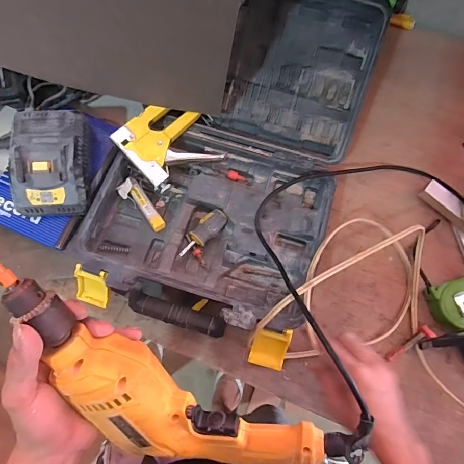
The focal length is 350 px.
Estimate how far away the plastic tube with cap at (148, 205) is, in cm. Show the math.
Edge pixels: (130, 179), (164, 228)
True size parallel to the image plane ≈ 9.3 cm
Size in pixels = sqrt((164 - 130)^2 + (228 - 179)^2) = 60 px
Distance = focal length * true size / size in pixels = 350 * 9.3 / 60 = 54.3 cm
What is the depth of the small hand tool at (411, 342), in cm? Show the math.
Edge pixels: (384, 357), (434, 332)
True size parallel to the image plane ≈ 8.4 cm
Size in pixels = sqrt((434 - 384)^2 + (357 - 332)^2) = 56 px
Distance = focal length * true size / size in pixels = 350 * 8.4 / 56 = 52.5 cm
